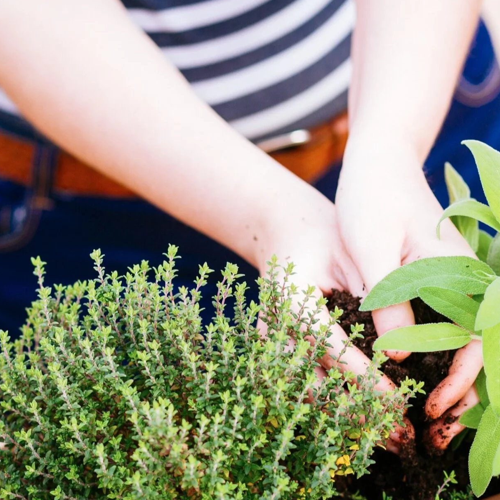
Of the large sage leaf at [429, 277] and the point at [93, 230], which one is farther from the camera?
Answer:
The point at [93, 230]
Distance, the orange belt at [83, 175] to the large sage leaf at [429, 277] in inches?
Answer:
14.5 in
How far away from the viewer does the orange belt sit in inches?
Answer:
36.2 in
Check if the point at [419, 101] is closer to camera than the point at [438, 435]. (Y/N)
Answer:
N
